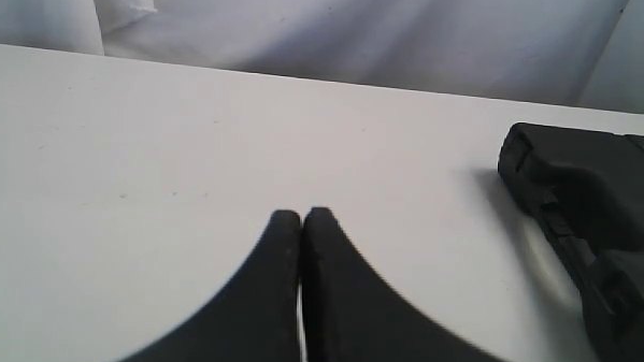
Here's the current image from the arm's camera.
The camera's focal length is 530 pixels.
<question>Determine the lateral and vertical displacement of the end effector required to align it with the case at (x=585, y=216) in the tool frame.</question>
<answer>Right 0.227 metres, down 0.145 metres</answer>
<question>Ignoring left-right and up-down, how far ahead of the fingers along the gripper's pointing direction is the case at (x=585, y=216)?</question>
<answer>0.273 metres</answer>
